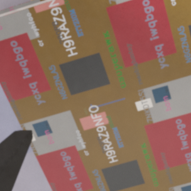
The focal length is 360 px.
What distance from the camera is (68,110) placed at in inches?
6.03

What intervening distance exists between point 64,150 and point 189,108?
2.29 inches

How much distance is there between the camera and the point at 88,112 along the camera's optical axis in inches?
6.02

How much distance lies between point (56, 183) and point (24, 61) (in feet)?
0.197

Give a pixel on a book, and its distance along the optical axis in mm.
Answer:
[165, 85], 146 mm

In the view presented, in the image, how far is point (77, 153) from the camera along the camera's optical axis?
0.531 ft

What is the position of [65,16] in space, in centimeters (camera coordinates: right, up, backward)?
(-1.1, 3.0, -13.7)

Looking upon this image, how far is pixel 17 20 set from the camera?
13.8cm

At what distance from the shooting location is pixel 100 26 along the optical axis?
137 mm

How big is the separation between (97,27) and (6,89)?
45mm

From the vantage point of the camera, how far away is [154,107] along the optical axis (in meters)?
0.151

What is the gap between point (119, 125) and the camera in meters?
0.155

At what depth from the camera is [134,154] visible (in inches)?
6.34

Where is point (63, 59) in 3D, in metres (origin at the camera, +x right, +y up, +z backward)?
(-0.012, 0.014, -0.144)
